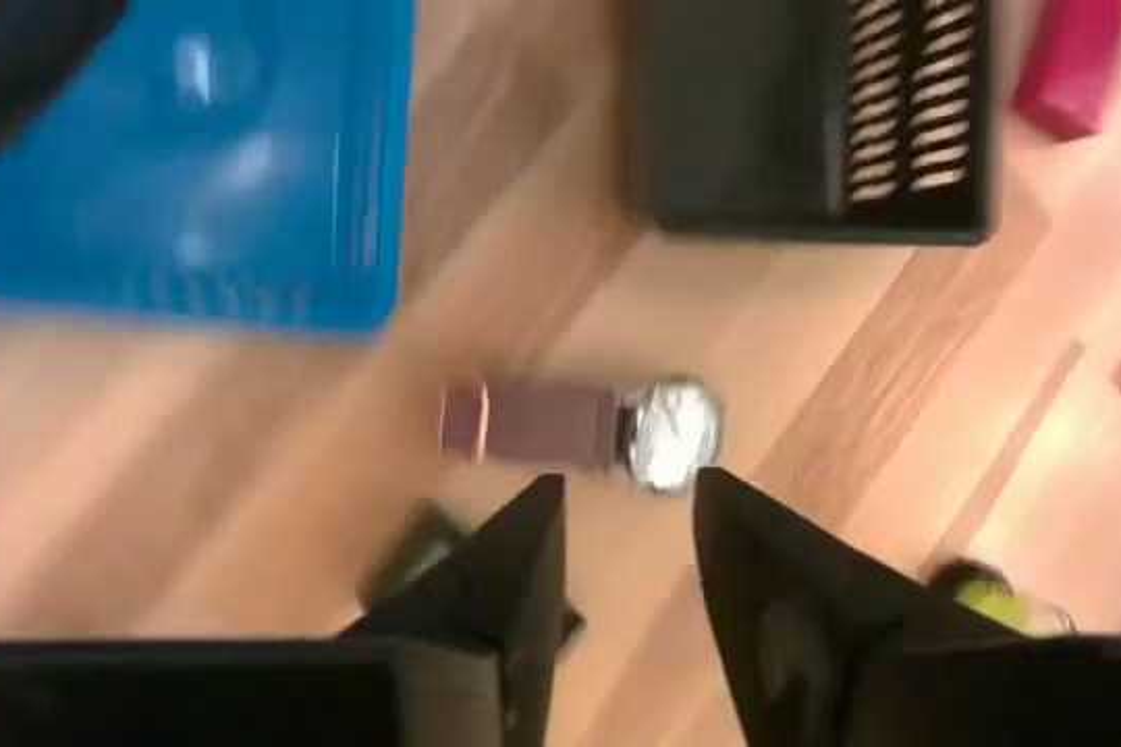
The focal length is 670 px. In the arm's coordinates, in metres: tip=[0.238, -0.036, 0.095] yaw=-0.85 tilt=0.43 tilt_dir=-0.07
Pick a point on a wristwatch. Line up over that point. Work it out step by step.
Wristwatch: pixel (592, 424)
Where the gripper would land: (509, 428)
Error right in the picture ~ 0.025 m
Error up in the picture ~ 0.000 m
Picture right, in the arm's axes = (cos(yaw), sin(yaw)) = (cos(-0.85), sin(-0.85)) = (0.660, -0.751)
Picture up, in the arm's axes = (-sin(yaw), cos(yaw)) = (0.751, 0.660)
Move = error right * picture right + error up * picture up = 0.025 * (0.660, -0.751) + 0.000 * (0.751, 0.660) = (0.017, -0.019) m
Target = tip + move = (0.238, -0.036) + (0.017, -0.019) = (0.255, -0.055) m
Distance to move = sqrt(0.017**2 + (-0.019)**2) = 0.025 m
Lined up already (within 0.02 m)? 0.025 >= 0.02, so no
